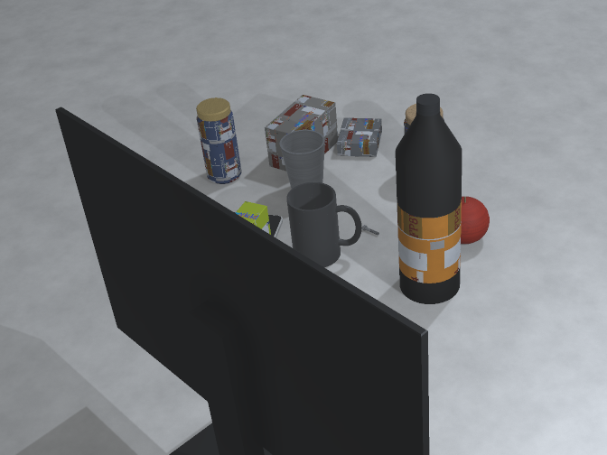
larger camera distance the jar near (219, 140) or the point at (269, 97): point at (269, 97)
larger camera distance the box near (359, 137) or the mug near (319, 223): box
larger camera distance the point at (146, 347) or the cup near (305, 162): cup near (305, 162)
